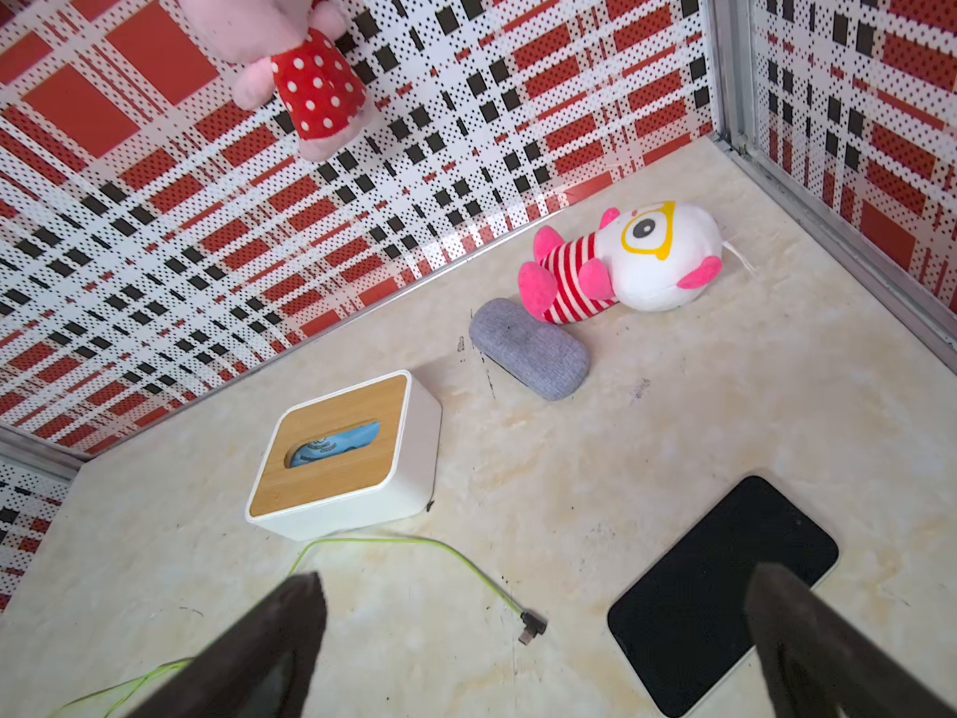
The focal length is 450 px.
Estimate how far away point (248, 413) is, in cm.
65.0
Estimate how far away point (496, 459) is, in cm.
42.8
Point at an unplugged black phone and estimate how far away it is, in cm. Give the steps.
Location: (679, 626)
Edge pixels: (636, 672), (798, 509)
Size in pixels = √((798 - 636)² + (672 - 509)²) = 230 px
Actual size ≈ 14.5 cm
Distance = focal length × actual size / size in pixels = 450 × 14.5 / 230 = 28.4 cm
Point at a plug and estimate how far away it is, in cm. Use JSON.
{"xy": [533, 621], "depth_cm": 32.9}
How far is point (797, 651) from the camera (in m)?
0.079
